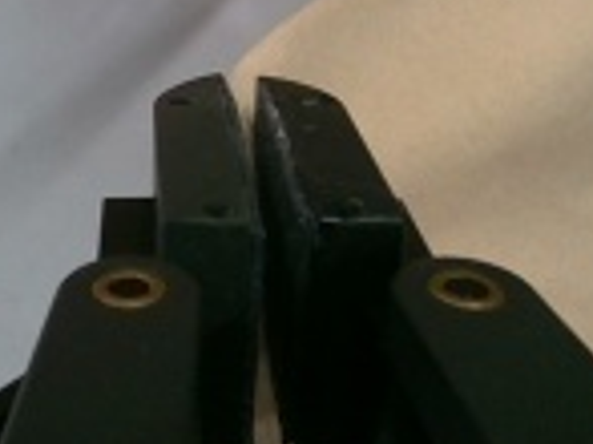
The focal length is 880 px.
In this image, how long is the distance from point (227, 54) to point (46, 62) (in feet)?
0.111

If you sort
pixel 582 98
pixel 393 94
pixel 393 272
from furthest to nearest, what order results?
pixel 582 98 > pixel 393 94 > pixel 393 272

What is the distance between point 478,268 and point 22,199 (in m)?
0.085

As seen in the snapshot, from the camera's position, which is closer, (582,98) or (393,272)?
(393,272)

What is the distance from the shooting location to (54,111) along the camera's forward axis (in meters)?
0.147

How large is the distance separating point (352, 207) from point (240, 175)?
0.043ft

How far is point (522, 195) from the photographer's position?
0.493 feet

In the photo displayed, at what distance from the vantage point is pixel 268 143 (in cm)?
9.7

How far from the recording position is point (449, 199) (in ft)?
0.450

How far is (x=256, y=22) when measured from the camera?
166 mm

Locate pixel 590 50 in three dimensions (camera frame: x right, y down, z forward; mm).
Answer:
(48, -29, 153)

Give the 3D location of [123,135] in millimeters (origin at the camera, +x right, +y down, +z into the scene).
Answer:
(-30, -15, 149)

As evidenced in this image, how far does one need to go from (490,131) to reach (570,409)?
0.083 metres

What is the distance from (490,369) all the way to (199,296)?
0.075 ft

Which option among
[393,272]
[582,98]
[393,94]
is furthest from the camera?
[582,98]

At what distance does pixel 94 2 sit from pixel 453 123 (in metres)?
0.069

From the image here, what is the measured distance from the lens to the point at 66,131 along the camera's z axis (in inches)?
5.75

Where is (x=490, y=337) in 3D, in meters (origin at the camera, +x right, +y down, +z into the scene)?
(0.014, 0.009, 0.071)

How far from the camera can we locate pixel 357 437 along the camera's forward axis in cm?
8.7

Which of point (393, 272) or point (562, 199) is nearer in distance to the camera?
point (393, 272)

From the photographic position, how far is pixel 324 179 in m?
0.085

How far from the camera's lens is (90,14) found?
0.156 m

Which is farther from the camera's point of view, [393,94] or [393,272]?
[393,94]
